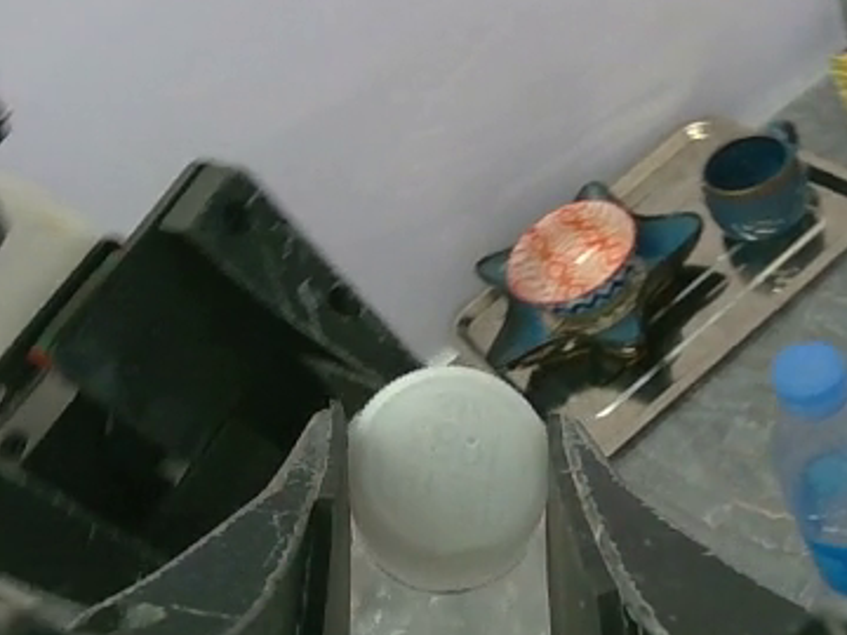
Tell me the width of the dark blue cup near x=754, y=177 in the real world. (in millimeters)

83 millimeters.

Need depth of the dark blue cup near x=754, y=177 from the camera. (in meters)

0.785 meters.

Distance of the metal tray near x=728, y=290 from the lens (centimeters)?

76.9 centimeters.

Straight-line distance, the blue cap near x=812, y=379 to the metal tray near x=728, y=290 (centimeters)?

36.5 centimeters.

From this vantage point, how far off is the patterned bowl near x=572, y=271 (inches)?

30.9 inches.

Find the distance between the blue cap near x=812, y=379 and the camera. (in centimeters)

41.2 centimeters.

